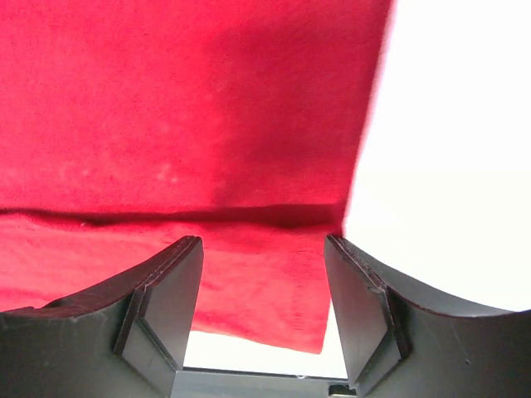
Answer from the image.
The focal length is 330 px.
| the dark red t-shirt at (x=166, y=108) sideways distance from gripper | 35 millimetres left |
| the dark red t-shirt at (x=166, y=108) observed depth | 128 millimetres |
